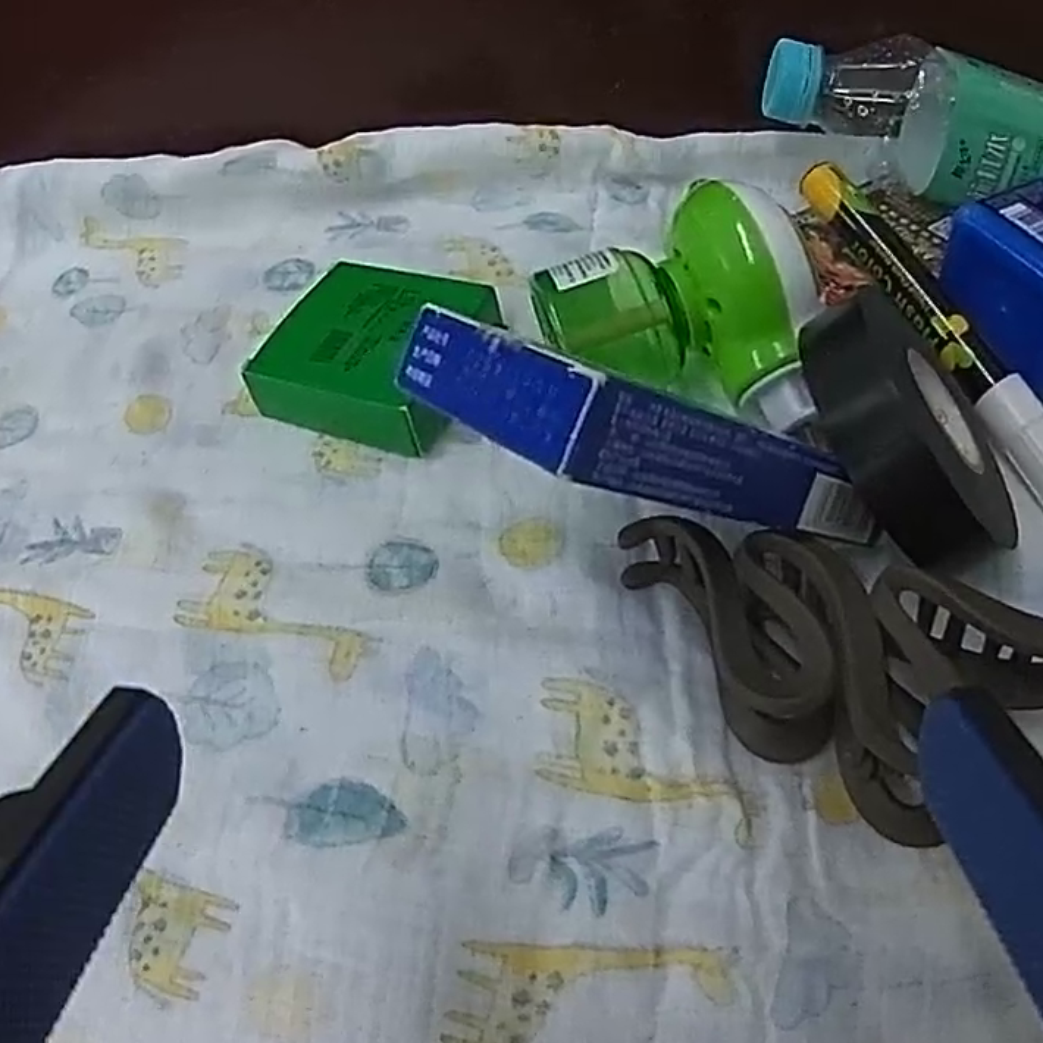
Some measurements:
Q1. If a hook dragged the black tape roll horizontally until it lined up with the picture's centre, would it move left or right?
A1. Left.

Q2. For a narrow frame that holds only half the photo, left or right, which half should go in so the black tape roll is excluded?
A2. Left.

